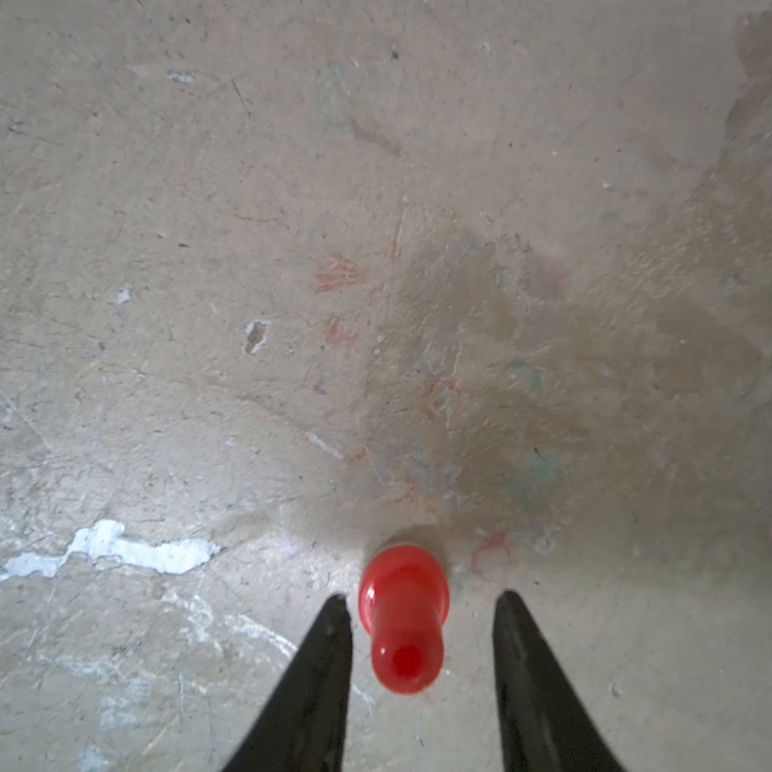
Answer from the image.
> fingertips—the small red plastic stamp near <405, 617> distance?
roughly 22 millimeters
